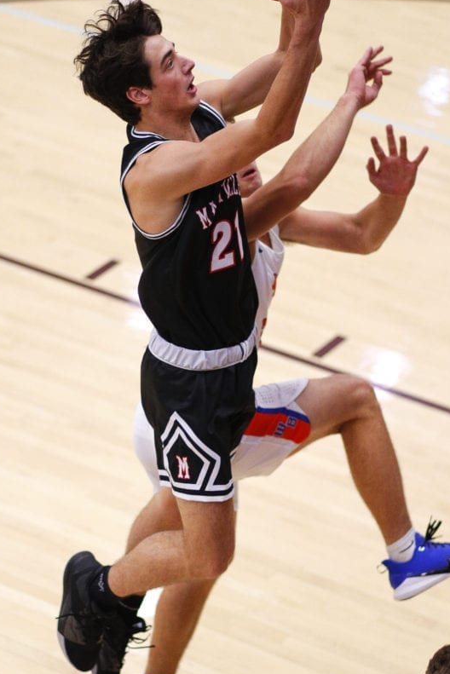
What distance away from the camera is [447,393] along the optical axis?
1354 centimetres

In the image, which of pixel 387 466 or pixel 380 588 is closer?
pixel 387 466

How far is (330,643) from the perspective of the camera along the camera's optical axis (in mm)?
10565

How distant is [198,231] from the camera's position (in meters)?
8.20

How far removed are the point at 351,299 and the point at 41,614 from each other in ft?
15.5

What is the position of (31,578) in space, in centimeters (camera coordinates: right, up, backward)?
(-79, -99, -1098)

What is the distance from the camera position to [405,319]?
48.0ft

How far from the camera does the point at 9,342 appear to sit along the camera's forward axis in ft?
45.6

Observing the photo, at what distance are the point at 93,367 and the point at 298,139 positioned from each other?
4897mm

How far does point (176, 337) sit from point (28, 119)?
32.2 ft

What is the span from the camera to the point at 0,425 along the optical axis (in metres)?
12.7

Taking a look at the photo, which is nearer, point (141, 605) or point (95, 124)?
point (141, 605)

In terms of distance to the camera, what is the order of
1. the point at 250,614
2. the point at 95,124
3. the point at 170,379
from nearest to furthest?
the point at 170,379
the point at 250,614
the point at 95,124

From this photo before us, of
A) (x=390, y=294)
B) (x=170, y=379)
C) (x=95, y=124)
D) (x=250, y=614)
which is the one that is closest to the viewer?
(x=170, y=379)

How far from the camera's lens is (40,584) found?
10.9m

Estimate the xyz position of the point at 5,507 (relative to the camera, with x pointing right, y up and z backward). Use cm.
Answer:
(-96, -75, -1173)

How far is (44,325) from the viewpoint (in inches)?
558

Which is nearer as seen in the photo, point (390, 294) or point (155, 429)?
point (155, 429)

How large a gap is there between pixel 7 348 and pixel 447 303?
2.66 meters

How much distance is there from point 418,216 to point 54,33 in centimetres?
513

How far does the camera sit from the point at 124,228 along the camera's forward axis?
52.7 feet

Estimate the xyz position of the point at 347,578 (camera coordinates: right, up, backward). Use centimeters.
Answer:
(51, -101, -1122)

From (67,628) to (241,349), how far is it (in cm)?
132
